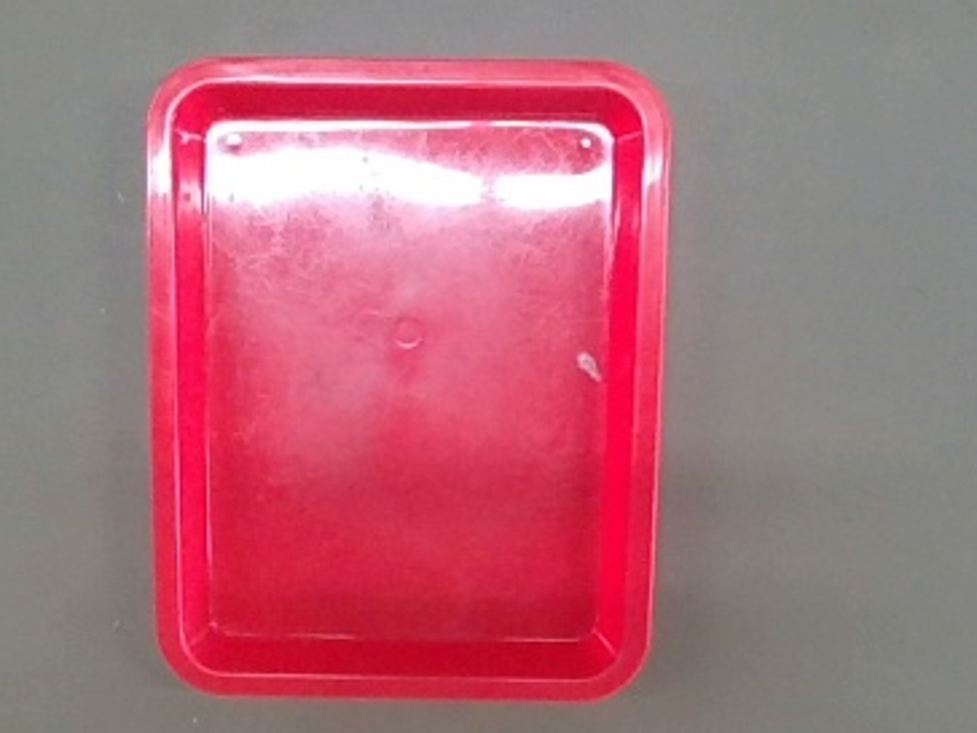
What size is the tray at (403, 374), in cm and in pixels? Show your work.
True size ~ 33.2 cm
Edge pixels: (400, 695), (409, 61)
Size in pixels = sqrt((409 - 400)**2 + (695 - 61)**2) = 634 px
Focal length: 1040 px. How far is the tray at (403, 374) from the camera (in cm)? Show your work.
Distance from the camera = focal length * true size / size in pixels = 1040 * 33.2 / 634 = 54.5 cm
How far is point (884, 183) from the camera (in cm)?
55.1
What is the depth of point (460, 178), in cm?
55.3
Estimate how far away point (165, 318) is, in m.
0.540
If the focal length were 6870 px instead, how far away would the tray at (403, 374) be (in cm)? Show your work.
Distance from the camera = focal length * true size / size in pixels = 6870 * 33.2 / 634 = 359.8 cm
